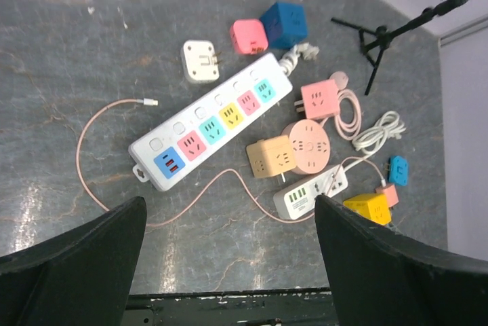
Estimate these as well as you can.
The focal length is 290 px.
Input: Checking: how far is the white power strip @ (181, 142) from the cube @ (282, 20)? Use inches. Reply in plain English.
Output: The distance from the white power strip @ (181, 142) to the cube @ (282, 20) is 11 in.
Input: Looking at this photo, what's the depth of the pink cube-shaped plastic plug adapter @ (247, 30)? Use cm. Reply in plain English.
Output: The estimated depth of the pink cube-shaped plastic plug adapter @ (247, 30) from the camera is 51 cm.
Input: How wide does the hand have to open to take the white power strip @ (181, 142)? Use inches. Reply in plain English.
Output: Measured across, the white power strip @ (181, 142) comes to 3 in.
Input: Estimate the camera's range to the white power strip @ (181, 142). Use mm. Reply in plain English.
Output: The white power strip @ (181, 142) sits 418 mm from the camera.
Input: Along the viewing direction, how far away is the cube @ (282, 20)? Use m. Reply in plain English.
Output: The cube @ (282, 20) is at a depth of 0.50 m.
